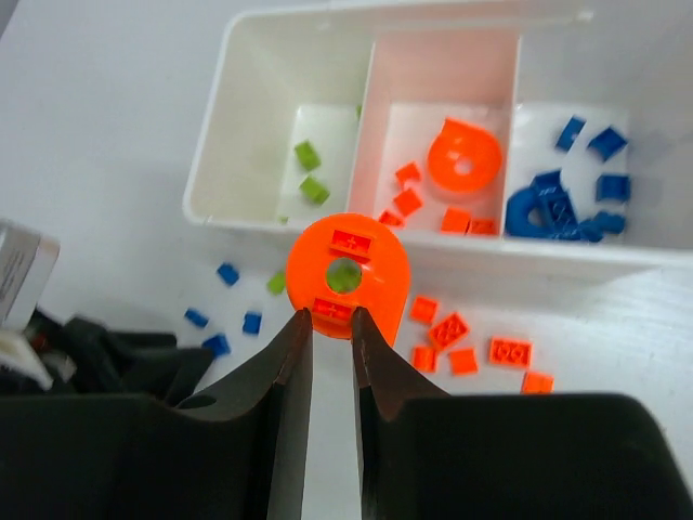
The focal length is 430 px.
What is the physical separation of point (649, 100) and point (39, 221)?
1.635ft

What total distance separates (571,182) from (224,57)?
23.6 centimetres

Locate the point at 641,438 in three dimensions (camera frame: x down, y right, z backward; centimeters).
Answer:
(1.3, 2.2, -3.1)

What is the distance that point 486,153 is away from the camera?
27.6 cm

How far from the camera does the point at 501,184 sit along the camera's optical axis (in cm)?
24.5

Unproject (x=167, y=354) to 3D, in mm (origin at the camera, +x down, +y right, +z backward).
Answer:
(56, -110, -259)

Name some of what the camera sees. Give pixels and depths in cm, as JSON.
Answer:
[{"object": "white tray", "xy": [521, 255], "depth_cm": 19.5}, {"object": "round orange lego", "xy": [374, 284], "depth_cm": 14.9}]

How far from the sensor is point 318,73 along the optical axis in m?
0.31

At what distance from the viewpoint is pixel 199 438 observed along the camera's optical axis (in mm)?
43

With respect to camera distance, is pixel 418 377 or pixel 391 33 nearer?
pixel 418 377

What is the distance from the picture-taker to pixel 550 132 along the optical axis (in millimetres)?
290

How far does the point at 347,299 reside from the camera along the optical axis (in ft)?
0.48

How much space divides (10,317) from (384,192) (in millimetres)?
226

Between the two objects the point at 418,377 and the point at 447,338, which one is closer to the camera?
the point at 418,377

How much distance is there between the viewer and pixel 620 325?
0.848 ft

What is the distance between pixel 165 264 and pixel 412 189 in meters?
0.21

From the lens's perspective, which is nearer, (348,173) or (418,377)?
(418,377)

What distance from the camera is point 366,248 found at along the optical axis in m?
0.15
